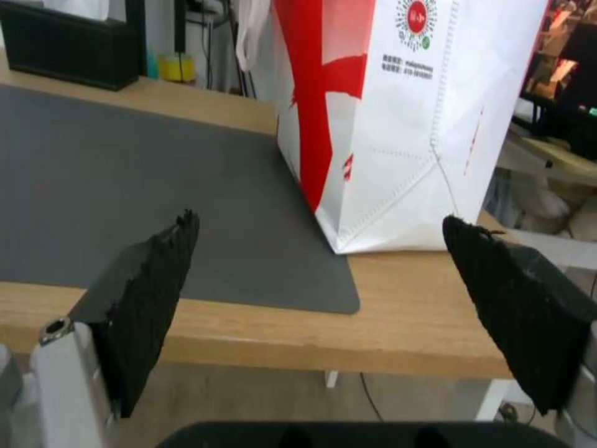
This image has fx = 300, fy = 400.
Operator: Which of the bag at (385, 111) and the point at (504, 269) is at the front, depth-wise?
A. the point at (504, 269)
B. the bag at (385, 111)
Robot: A. the point at (504, 269)
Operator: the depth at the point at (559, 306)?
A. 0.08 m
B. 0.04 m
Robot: A. 0.08 m
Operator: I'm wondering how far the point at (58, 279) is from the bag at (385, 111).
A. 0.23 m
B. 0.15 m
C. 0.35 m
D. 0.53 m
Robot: C. 0.35 m
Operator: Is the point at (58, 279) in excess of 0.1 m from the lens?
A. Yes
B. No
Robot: A. Yes
